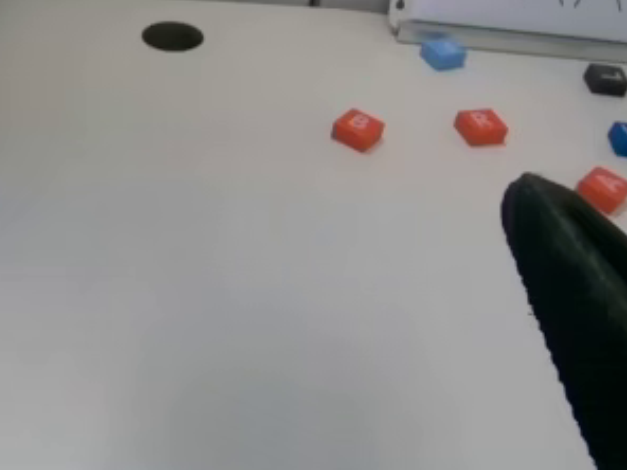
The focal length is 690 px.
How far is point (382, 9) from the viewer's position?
746mm

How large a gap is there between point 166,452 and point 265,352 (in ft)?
0.27

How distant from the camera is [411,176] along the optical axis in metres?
0.54

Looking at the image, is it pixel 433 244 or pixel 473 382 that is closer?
pixel 473 382

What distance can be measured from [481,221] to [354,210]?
90 mm

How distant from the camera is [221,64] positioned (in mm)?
610

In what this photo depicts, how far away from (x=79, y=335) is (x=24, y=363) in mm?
34

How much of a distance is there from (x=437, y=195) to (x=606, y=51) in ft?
1.02

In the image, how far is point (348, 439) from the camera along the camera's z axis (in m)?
0.36

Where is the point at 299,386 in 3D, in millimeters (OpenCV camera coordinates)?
(-9, 82, 378)

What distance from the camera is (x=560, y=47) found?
0.71 metres

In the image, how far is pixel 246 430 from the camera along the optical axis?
0.35 metres

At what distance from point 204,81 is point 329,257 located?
0.22 metres

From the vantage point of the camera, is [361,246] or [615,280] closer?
[615,280]

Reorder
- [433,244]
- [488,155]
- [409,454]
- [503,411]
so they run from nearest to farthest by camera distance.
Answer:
[409,454] → [503,411] → [433,244] → [488,155]

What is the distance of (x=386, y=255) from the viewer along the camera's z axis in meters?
0.47

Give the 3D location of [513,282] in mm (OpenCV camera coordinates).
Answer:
(125, 30, 470)

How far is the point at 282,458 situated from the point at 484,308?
6.73 inches

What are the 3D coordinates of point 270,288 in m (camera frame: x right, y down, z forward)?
(-0.028, 0.033, 0.425)

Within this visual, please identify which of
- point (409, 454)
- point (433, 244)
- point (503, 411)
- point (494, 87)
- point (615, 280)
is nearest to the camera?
point (615, 280)

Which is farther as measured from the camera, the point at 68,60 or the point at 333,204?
the point at 68,60

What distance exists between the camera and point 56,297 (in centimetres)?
38.7

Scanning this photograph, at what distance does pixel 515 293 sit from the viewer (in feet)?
1.52
